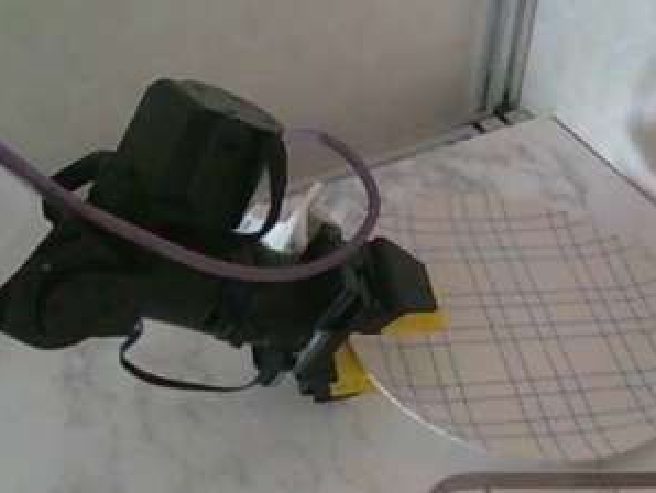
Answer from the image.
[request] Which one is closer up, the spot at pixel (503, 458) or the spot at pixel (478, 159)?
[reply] the spot at pixel (503, 458)
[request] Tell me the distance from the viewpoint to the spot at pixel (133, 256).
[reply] around 41.4 cm
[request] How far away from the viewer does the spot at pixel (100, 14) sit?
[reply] around 63.0 cm
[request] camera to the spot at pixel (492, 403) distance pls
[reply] around 53.8 cm
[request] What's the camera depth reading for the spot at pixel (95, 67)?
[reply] around 65.2 cm
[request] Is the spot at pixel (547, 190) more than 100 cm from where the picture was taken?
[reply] nope
